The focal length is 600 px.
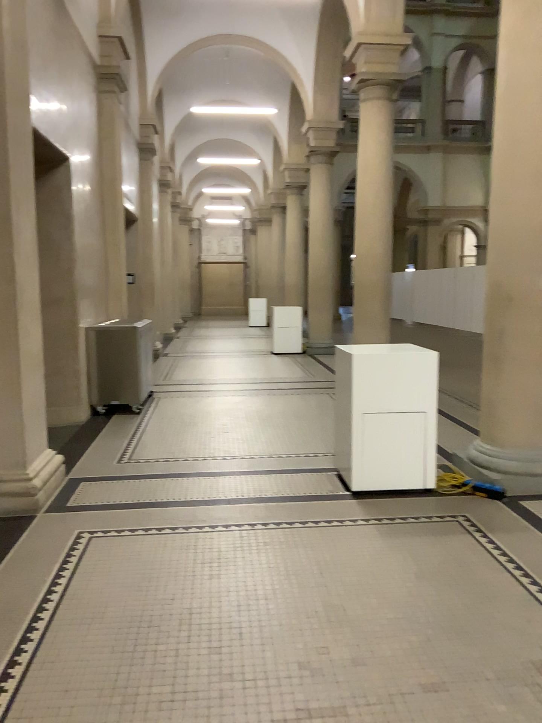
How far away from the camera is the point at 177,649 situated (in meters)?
2.43

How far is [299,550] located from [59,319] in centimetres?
276

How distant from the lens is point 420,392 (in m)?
4.16

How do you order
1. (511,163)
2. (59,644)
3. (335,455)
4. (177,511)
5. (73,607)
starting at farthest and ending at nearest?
(335,455)
(511,163)
(177,511)
(73,607)
(59,644)

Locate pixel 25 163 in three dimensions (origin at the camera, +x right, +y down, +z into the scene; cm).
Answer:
(-161, -127, 391)

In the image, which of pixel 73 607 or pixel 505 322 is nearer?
pixel 73 607

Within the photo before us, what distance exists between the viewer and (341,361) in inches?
175

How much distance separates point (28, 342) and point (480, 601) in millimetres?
3058

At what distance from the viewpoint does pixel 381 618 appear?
8.68 ft

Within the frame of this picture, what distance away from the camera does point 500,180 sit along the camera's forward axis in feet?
13.9

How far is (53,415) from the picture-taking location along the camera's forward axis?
16.1 ft

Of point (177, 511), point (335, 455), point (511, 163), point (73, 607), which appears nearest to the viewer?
point (73, 607)

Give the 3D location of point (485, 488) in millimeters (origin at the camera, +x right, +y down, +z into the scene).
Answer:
(1497, 906, 4215)

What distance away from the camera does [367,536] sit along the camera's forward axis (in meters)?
3.50

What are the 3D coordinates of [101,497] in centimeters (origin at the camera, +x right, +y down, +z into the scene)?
(-117, 95, 413)

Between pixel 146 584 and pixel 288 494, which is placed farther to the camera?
pixel 288 494

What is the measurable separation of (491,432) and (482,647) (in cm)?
226

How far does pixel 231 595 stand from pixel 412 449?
6.15 ft

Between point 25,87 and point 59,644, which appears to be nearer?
point 59,644

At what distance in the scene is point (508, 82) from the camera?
4105 mm

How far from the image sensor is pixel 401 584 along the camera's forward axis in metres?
2.94

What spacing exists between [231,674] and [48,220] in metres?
3.51

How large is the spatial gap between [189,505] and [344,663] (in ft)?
6.12
